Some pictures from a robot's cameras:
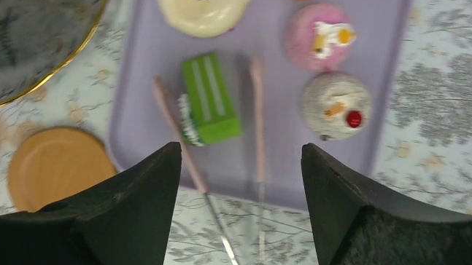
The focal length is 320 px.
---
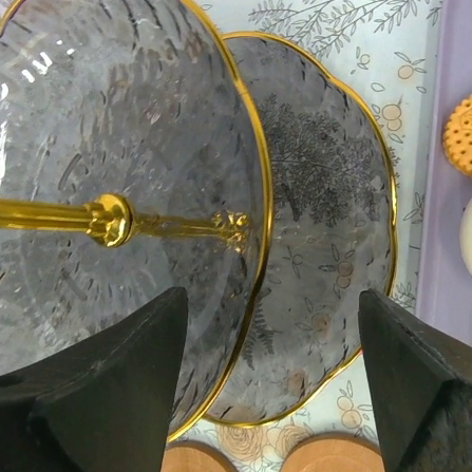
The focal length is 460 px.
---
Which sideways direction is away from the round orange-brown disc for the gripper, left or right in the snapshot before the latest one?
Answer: Right
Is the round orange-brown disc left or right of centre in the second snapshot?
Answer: Right
